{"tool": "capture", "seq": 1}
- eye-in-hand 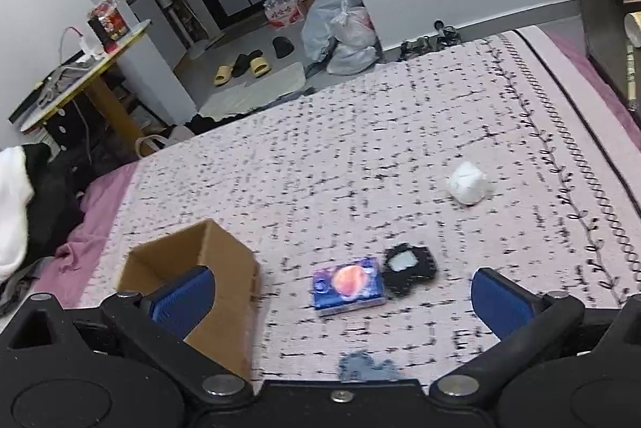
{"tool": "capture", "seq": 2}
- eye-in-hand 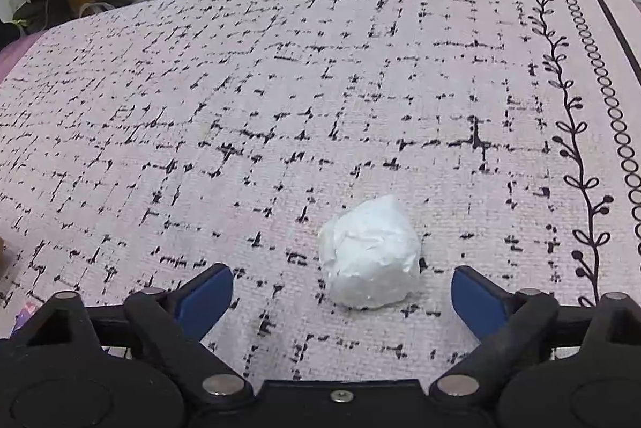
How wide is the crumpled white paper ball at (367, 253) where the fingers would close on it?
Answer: 44 millimeters
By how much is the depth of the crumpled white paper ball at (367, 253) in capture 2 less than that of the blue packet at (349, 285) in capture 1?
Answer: 236 millimeters
